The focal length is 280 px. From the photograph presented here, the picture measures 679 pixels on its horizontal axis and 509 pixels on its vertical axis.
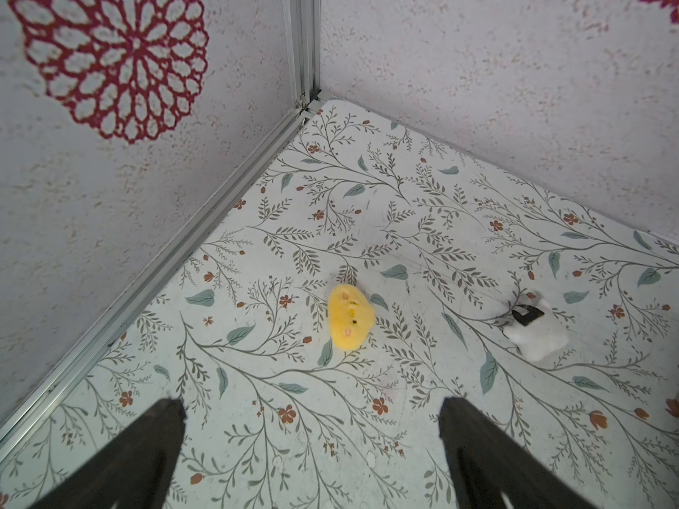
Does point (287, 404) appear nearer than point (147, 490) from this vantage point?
No

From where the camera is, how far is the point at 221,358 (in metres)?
0.288

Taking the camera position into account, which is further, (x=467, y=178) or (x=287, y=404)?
(x=467, y=178)

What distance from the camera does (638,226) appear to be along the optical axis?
0.400m

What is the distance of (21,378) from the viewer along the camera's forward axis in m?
0.290

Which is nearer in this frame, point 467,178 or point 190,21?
point 190,21

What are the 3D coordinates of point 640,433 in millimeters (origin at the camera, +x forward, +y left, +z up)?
(281, -271, -152)

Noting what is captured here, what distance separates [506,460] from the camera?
0.068 meters

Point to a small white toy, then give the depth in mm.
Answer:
(532, 333), 292 mm

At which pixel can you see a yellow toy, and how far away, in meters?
[349, 324], 0.284 meters

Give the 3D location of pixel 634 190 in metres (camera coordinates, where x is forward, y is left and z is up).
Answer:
(0.379, -0.362, 0.074)

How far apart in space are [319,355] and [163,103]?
30.6 cm

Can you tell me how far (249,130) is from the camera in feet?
1.445

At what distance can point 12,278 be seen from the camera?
0.243 metres

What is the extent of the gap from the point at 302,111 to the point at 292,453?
473 millimetres

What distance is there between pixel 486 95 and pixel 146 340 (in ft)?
1.625

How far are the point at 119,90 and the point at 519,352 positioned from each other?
0.462 metres

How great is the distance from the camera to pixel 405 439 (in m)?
0.268

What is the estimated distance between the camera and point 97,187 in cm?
27.5
